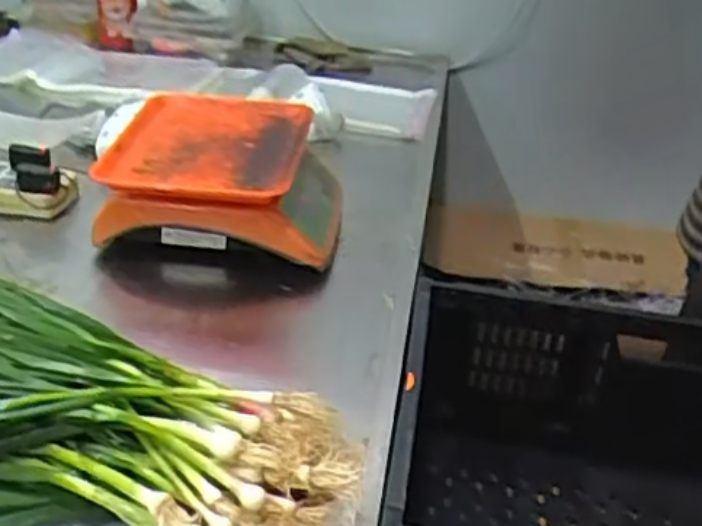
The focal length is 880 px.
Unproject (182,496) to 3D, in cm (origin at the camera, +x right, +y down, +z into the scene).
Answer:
(-13.4, 18.6, 69.4)

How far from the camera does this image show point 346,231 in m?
1.140

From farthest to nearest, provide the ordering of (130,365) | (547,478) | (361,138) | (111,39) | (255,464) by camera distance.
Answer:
(111,39) → (361,138) → (547,478) → (130,365) → (255,464)

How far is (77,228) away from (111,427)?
0.497 metres

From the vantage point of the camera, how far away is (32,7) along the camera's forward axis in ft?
5.248

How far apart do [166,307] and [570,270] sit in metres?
1.009

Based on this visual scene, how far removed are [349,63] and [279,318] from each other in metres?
0.718

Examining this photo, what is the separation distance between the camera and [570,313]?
994 mm

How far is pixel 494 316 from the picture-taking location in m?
1.005

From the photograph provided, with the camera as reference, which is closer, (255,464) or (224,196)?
(255,464)

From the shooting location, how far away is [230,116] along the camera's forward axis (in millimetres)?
1100

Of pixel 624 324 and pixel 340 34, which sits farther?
pixel 340 34

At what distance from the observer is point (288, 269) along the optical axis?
3.355 ft

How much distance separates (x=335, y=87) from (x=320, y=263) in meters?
0.461

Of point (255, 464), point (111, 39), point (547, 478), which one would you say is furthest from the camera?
point (111, 39)

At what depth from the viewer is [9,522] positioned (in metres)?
0.684

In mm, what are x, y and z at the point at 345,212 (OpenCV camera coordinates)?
(-8, -64, 1116)

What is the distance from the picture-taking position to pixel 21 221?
3.638 ft

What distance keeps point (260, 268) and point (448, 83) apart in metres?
0.774

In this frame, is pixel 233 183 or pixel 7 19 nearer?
pixel 233 183

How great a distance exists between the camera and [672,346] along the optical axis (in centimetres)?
100.8

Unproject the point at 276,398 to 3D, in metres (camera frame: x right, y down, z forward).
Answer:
(-0.063, 0.116, 0.746)

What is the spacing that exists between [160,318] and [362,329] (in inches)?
9.87
